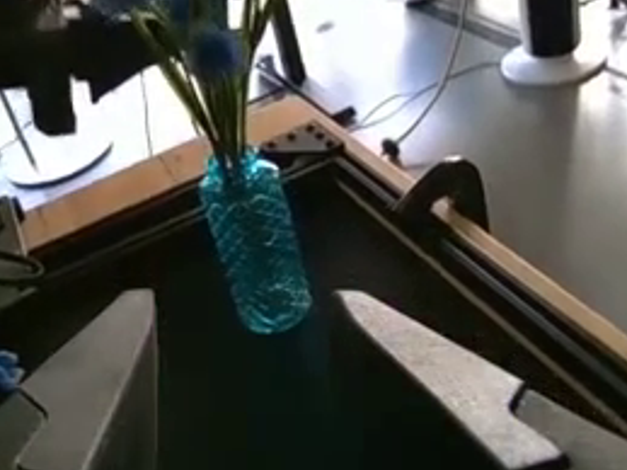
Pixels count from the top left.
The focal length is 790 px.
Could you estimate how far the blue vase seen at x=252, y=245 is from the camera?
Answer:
about 20.8 in
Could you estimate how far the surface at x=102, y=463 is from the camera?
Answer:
about 2.4 in
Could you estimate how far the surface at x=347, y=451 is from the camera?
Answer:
about 18.8 in
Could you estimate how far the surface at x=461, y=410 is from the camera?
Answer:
about 2.9 in
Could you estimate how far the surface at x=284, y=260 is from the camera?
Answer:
about 21.6 in
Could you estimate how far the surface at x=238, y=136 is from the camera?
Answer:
about 19.2 in
